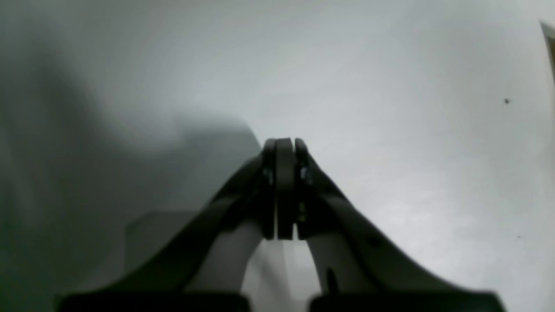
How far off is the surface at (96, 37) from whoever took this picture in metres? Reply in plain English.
From where the picture was taken, the surface at (96, 37) is about 0.146m away.
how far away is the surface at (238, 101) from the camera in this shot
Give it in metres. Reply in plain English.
The surface at (238, 101) lies at roughly 0.142m from the camera.
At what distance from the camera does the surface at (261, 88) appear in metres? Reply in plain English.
From the viewpoint of this photo, the surface at (261, 88) is 0.142m away.
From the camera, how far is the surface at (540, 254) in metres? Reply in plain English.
Measured from the camera, the surface at (540, 254) is 0.136m away.
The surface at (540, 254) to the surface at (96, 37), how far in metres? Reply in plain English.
The surface at (540, 254) and the surface at (96, 37) sit about 0.300m from each other.
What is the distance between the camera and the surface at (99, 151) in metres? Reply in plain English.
The surface at (99, 151) appears at a camera distance of 0.142m.
